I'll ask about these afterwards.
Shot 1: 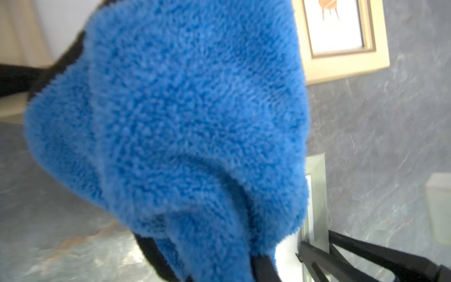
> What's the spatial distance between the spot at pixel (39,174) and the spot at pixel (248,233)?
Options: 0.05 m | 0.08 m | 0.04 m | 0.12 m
0.12 m
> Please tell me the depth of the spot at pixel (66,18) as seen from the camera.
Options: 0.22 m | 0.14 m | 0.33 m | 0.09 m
0.09 m
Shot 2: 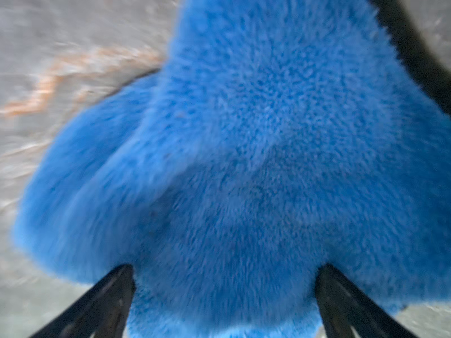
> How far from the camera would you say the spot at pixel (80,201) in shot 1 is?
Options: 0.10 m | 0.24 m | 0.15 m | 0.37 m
0.10 m
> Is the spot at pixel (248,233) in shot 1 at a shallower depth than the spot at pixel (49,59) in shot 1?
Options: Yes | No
Yes
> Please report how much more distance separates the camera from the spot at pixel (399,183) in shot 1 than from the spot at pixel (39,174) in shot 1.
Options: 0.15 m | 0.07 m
0.15 m
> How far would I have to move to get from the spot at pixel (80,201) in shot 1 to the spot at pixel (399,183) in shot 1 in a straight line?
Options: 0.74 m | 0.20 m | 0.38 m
0.38 m
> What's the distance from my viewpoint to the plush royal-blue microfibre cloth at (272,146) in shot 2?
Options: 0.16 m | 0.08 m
0.08 m
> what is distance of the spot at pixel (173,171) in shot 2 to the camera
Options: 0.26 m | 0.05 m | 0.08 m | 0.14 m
0.08 m
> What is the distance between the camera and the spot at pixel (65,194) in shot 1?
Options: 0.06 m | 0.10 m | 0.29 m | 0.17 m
0.10 m
